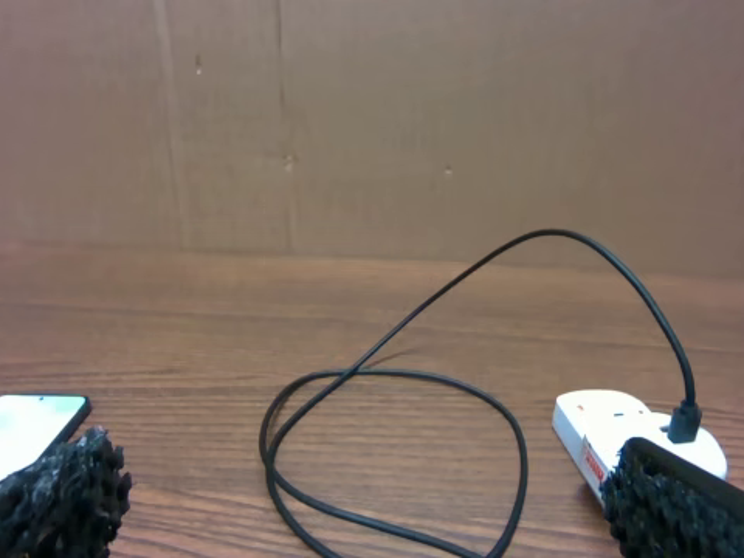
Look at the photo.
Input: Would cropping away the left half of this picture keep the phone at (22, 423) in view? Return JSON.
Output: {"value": "no"}
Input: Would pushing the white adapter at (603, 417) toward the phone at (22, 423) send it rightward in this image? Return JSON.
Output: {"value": "no"}
